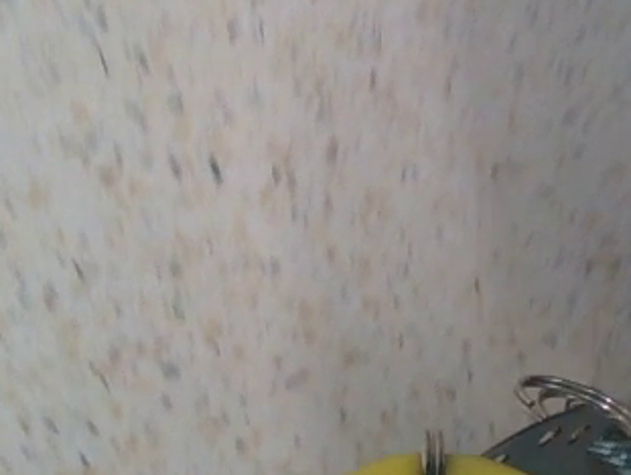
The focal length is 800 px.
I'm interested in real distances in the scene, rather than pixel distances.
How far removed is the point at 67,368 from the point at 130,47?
7.5 cm

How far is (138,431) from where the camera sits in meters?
0.192

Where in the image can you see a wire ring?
[567, 386]

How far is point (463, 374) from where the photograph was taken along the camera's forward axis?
8.14 inches

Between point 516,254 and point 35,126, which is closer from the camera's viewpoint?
point 35,126

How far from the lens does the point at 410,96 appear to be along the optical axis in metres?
0.203

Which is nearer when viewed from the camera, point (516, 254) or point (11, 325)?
point (11, 325)

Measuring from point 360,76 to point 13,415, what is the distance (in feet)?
0.368

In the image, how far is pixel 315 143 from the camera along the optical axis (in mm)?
199

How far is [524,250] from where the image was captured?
8.24 inches

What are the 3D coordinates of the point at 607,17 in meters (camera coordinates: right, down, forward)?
(0.082, -0.062, 0.213)

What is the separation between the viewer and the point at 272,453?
198mm

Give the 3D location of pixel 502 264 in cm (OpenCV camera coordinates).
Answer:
(5.0, 0.7, 20.8)

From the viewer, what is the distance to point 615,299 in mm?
215

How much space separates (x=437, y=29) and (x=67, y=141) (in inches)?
3.72

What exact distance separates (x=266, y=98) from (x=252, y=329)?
5.6cm

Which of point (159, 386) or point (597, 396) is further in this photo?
point (597, 396)

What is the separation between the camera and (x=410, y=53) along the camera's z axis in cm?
20.3
